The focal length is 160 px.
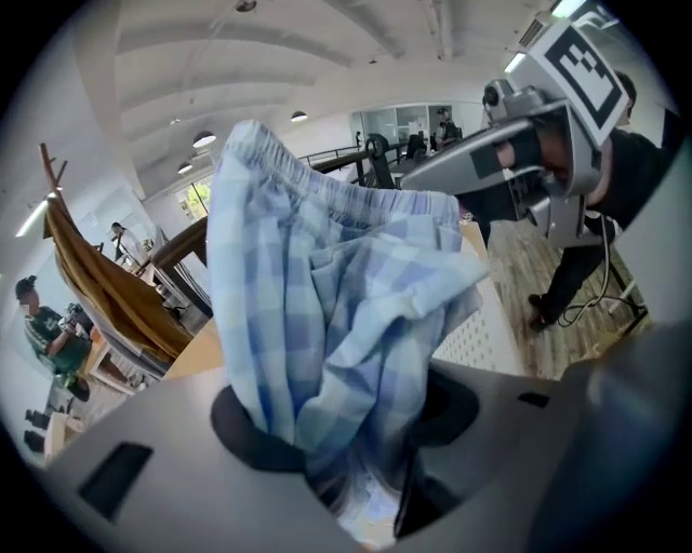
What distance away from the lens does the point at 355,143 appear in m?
4.958

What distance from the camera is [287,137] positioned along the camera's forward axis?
466.0cm

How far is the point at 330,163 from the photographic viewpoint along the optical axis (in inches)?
39.68

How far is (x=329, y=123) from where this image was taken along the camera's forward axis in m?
4.473

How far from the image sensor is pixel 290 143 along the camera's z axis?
4794mm

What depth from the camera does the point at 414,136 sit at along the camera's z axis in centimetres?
228.5

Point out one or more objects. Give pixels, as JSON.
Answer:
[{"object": "checked clothes", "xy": [324, 325]}]

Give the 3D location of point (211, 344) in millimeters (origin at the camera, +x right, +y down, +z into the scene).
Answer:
(-409, 214, 391)

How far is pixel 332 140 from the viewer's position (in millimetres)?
4875

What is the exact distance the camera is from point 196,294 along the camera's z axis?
516 mm
